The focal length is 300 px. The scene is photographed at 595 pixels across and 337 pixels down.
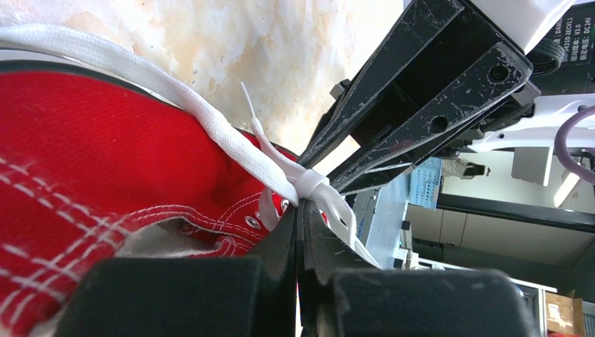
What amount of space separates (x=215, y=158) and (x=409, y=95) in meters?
0.12

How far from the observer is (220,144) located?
0.11 m

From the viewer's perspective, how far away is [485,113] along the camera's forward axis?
0.17 m

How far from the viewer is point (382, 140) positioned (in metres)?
0.15

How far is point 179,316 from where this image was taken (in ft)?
0.10

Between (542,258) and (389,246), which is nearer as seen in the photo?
(389,246)

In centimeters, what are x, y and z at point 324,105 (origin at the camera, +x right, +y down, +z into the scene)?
(2.2, -6.3, 30.4)

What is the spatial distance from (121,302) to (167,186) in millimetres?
70

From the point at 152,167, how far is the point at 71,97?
0.091 ft

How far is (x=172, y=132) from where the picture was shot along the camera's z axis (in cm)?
10.0

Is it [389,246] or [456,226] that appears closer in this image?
[389,246]

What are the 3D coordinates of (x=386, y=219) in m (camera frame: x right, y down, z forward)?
(0.196, 0.118, 0.705)

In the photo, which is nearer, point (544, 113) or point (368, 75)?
point (368, 75)

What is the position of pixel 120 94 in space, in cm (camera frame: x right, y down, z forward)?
(-5.0, -2.0, 8.2)

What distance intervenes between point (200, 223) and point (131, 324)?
0.09 metres

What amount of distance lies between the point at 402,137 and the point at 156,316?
14.1 centimetres

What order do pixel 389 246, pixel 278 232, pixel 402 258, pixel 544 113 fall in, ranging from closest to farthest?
pixel 278 232 → pixel 544 113 → pixel 389 246 → pixel 402 258

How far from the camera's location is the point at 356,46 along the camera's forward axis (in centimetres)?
37.0

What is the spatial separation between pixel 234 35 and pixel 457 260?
4.91m

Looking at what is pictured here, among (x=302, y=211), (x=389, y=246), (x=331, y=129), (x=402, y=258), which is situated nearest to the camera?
(x=302, y=211)

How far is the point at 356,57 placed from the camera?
375 mm

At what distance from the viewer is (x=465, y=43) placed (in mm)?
151

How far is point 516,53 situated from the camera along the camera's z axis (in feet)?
0.46
